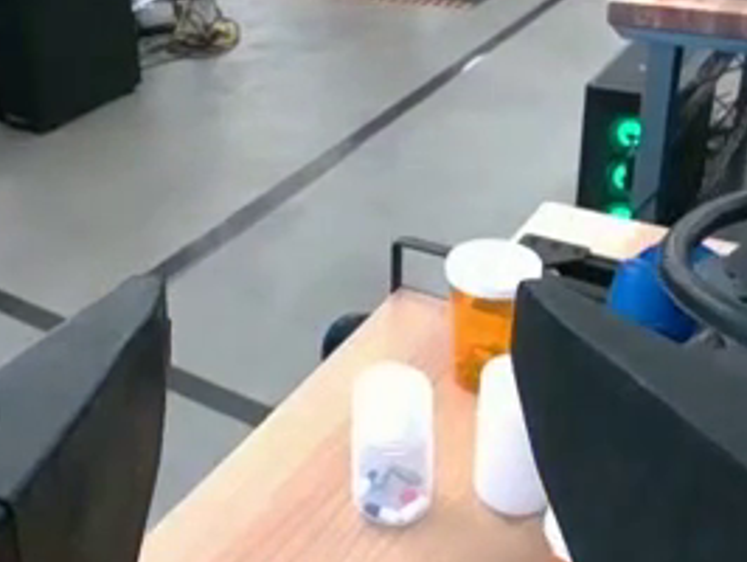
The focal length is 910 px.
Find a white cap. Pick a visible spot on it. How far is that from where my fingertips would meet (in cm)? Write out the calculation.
Where the fingertips would meet: at (359, 324), depth: about 11.0 cm
White cap: at (490, 265), depth: about 44.7 cm
Ahead = object depth - fingertip depth = 44.7 - 11.0 = 33.7 cm
Right of the fingertips: about 9.5 cm
Down from the fingertips: about 3.0 cm
Total distance = sqrt(ahead^2 + right^2 + down^2) = sqrt(33.7^2 + 9.5^2 + 3.0^2) = 35.1 cm
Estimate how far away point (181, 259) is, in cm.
257.9
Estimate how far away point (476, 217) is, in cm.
265.7
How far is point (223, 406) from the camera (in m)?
1.993
